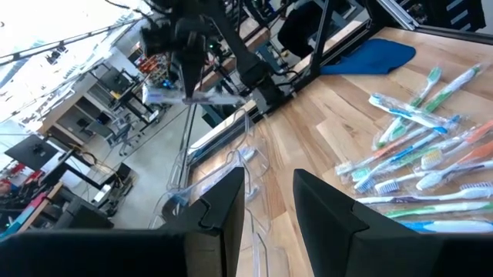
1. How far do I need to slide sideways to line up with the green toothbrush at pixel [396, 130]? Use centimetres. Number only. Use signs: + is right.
23.7
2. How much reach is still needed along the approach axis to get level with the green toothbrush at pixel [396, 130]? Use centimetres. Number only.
30.1
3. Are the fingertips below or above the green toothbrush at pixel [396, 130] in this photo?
below
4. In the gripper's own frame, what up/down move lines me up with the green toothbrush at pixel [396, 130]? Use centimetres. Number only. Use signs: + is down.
7.0
